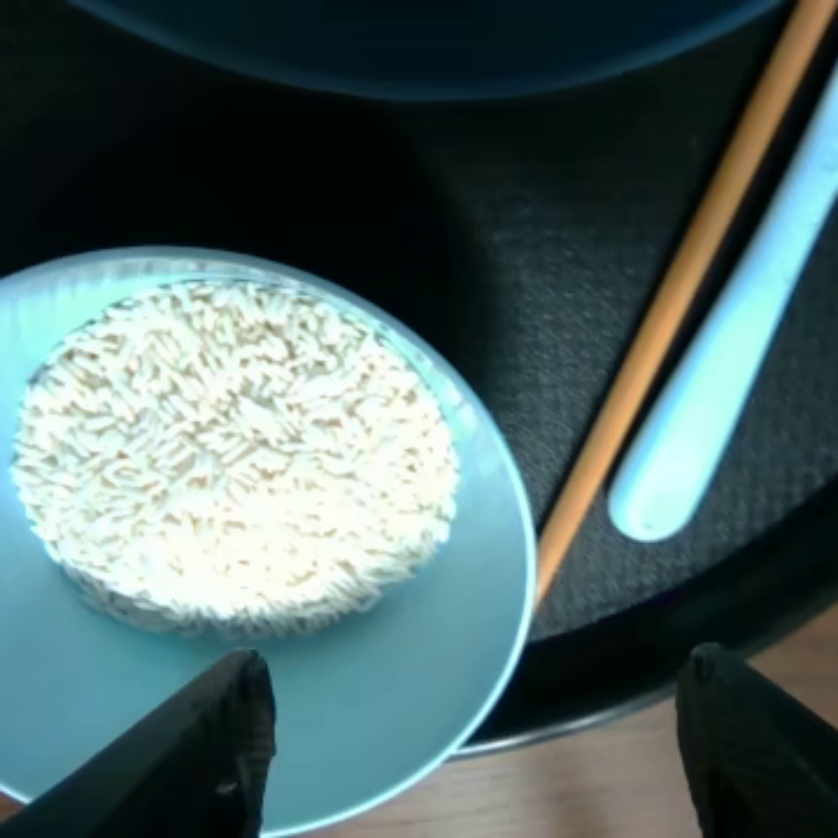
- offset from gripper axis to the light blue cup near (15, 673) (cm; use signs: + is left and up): +9.3, -4.1
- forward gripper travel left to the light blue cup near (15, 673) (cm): 4.3
